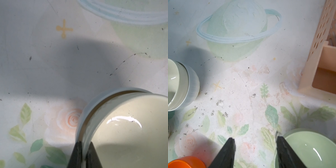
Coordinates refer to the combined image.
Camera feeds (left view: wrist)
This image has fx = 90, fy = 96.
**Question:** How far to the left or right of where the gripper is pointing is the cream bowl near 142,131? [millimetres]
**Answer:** Right by 76mm.

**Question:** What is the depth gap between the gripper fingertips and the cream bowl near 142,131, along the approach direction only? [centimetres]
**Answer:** 2.5cm.

